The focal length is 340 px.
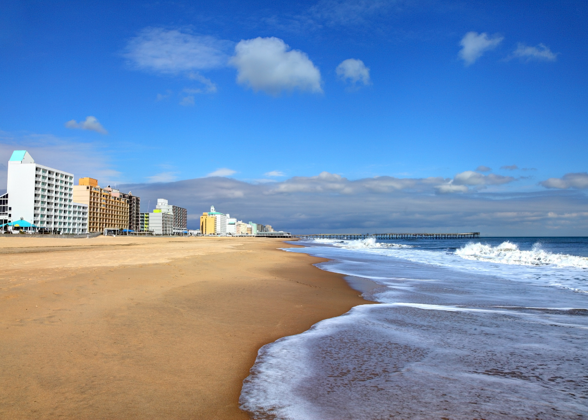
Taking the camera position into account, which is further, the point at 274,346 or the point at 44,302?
the point at 44,302

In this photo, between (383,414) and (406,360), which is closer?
(383,414)

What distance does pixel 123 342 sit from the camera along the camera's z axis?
4.30 meters

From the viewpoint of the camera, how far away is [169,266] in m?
12.1

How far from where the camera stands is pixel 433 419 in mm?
2754

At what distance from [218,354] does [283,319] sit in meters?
2.08

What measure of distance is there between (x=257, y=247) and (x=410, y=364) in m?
34.1

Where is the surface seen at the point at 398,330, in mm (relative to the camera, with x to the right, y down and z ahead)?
(1664, 1915, 5438)

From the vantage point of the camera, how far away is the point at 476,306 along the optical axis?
7.44 metres

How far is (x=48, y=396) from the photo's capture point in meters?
2.90

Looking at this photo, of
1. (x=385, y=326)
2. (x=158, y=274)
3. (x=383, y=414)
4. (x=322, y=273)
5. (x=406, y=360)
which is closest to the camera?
(x=383, y=414)

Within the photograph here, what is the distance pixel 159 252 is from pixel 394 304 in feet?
53.6

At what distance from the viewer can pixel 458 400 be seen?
307cm

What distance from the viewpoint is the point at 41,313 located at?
517cm

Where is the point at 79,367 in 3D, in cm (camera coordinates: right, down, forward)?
(-218, 160, 348)

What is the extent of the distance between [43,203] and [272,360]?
310ft

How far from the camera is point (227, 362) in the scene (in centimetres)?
395

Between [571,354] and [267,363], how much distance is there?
3.86 meters

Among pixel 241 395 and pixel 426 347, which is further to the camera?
pixel 426 347

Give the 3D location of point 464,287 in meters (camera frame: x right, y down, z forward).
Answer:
(5.15, 2.34, 10.34)

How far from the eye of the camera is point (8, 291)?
20.8ft

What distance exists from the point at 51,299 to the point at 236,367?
4.18 m

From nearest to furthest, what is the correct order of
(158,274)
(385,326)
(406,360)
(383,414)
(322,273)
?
(383,414), (406,360), (385,326), (158,274), (322,273)
